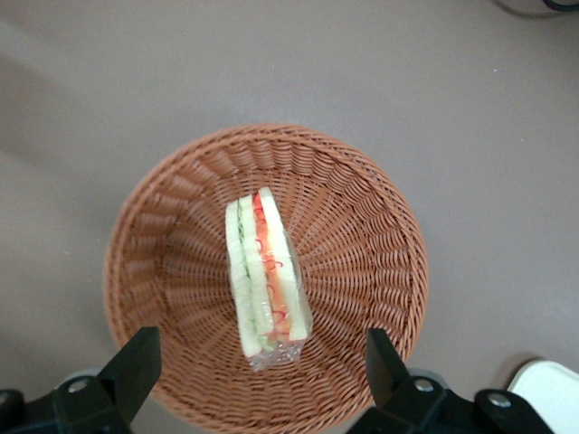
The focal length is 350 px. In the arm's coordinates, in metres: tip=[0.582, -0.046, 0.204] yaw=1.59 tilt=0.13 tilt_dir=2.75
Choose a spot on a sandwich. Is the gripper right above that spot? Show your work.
Sandwich: at (264, 272)
Spot straight below the gripper: (268, 286)
Offset right in the image ≈ -0.003 m
Offset up in the image ≈ 0.009 m
Image right, in the arm's axes = (cos(yaw), sin(yaw)) = (cos(1.59), sin(1.59)) = (-0.019, 1.000)
Image up, in the arm's axes = (-sin(yaw), cos(yaw)) = (-1.000, -0.019)
Move = offset right × image right + offset up × image up = -0.003 × (-0.019, 1.000) + 0.009 × (-1.000, -0.019) = (-0.009, -0.003) m
New position = tip + move = (0.582, -0.046) + (-0.009, -0.003) = (0.573, -0.049) m
Distance to move = √((-0.009)² + (-0.003)²) = 0.009 m
Lined up (within 0.02 m)? 0.009 < 0.02, so yes
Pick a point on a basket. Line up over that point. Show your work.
Basket: at (362, 226)
Spot straight below the gripper: (268, 286)
Offset right in the image ≈ 0.096 m
Offset up in the image ≈ 0.037 m
Image right, in the arm's axes = (cos(yaw), sin(yaw)) = (cos(1.59), sin(1.59)) = (-0.019, 1.000)
Image up, in the arm's axes = (-sin(yaw), cos(yaw)) = (-1.000, -0.019)
Move = offset right × image right + offset up × image up = 0.096 × (-0.019, 1.000) + 0.037 × (-1.000, -0.019) = (-0.039, 0.095) m
New position = tip + move = (0.582, -0.046) + (-0.039, 0.095) = (0.543, 0.049) m
Distance to move = √((-0.039)² + 0.095²) = 0.103 m
Lined up before moving (within 0.02 m)? 0.103 ≥ 0.02, so no
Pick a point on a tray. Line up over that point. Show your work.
Tray: at (553, 392)
Spot straight below the gripper: (268, 286)
Offset right in the image ≈ 0.316 m
Offset up in the image ≈ -0.155 m
Image right, in the arm's axes = (cos(yaw), sin(yaw)) = (cos(1.59), sin(1.59)) = (-0.019, 1.000)
Image up, in the arm's axes = (-sin(yaw), cos(yaw)) = (-1.000, -0.019)
Move = offset right × image right + offset up × image up = 0.316 × (-0.019, 1.000) + (-0.155) × (-1.000, -0.019) = (0.149, 0.319) m
New position = tip + move = (0.582, -0.046) + (0.149, 0.319) = (0.731, 0.273) m
Distance to move = √(0.149² + 0.319²) = 0.352 m
Lined up before moving (within 0.02 m)? 0.352 ≥ 0.02, so no
